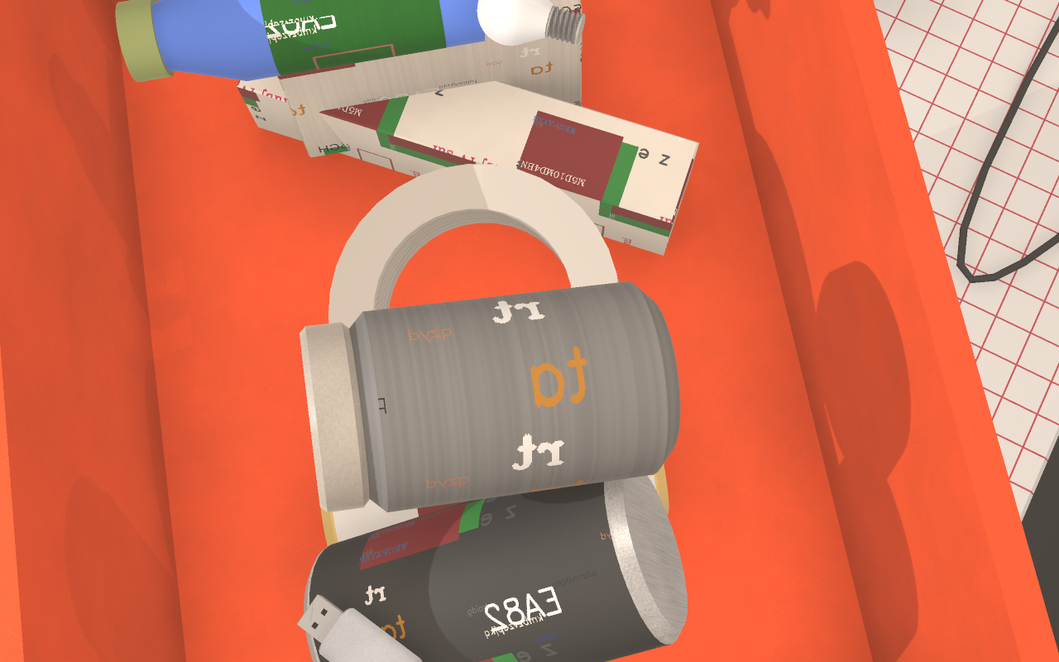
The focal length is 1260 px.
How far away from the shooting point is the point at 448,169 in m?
0.481

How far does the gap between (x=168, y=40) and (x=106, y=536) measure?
182mm

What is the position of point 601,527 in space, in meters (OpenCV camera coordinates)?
(0.023, 0.063, 0.402)

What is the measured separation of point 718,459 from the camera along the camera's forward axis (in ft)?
1.767

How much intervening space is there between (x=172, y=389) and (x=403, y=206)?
14.7cm

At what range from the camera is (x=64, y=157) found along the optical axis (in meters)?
0.478

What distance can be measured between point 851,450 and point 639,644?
132 mm

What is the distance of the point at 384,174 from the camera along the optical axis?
0.575 meters

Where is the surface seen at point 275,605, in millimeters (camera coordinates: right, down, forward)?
(-106, 115, 525)

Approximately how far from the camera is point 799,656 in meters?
0.517

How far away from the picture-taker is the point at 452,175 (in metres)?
0.481

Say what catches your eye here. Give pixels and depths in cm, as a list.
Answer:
- can (518,577): 40.8 cm
- plug (351,635): 41.5 cm

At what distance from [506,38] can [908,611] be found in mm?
253

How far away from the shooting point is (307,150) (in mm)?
564

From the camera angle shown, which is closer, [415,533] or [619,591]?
[619,591]

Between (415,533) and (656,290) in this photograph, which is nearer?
(415,533)

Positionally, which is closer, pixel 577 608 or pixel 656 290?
pixel 577 608

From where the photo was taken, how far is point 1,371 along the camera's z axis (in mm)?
381
